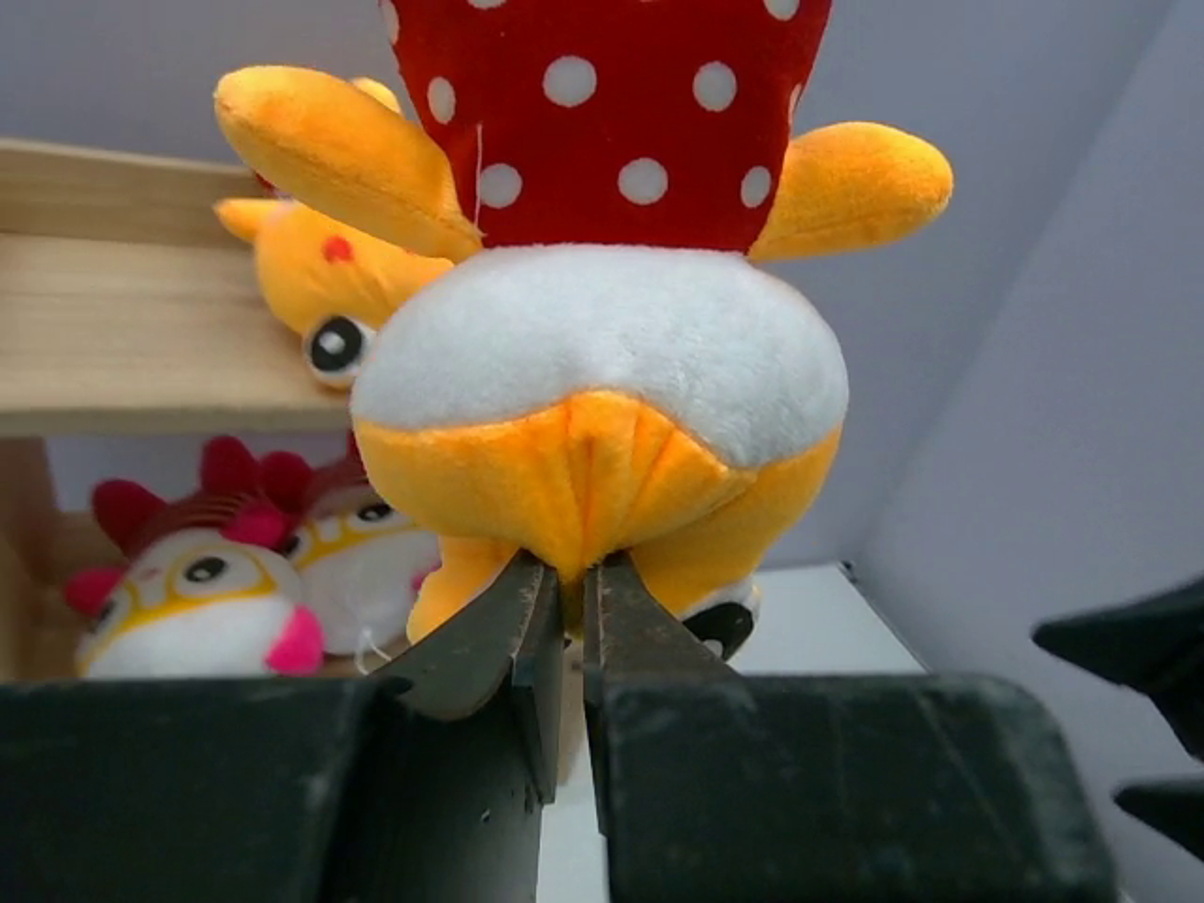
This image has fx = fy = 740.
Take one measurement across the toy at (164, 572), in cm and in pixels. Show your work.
True size: about 12.5 cm
Endpoints: (65, 590), (274, 553)
Apparent size = sqrt((274 - 65)^2 + (590 - 553)^2) = 212 px
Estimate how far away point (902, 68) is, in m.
0.651
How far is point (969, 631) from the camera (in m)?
0.940
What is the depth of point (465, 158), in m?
0.124
